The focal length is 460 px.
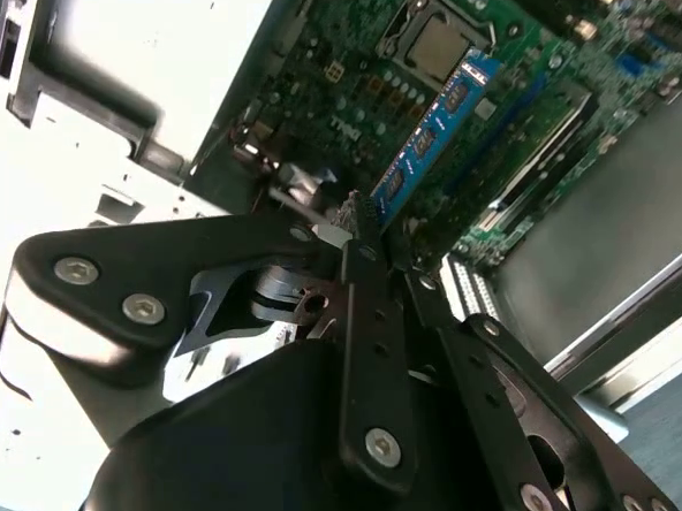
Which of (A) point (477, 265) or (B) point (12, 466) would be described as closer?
(A) point (477, 265)

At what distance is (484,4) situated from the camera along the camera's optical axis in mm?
308

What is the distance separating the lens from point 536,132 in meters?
0.296

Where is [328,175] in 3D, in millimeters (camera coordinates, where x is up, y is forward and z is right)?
(53, 303, -8)

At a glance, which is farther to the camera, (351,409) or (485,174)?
(485,174)

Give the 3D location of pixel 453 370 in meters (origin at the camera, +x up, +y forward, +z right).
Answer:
(-0.023, 0.091, 0.022)

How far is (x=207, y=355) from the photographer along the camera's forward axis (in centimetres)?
49.2

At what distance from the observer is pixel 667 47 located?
0.313 metres

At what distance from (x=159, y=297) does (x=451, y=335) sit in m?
0.062

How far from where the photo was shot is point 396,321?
0.099 m

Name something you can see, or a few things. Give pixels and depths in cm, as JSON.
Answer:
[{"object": "stick", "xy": [432, 129], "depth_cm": 15.0}]

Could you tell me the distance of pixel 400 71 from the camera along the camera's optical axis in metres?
0.331

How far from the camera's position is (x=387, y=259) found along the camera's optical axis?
0.139 m

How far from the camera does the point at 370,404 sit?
73 millimetres

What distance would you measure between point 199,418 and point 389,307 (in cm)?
5.1

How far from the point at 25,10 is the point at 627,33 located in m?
0.355

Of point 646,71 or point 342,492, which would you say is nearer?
point 342,492

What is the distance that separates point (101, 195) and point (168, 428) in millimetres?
357
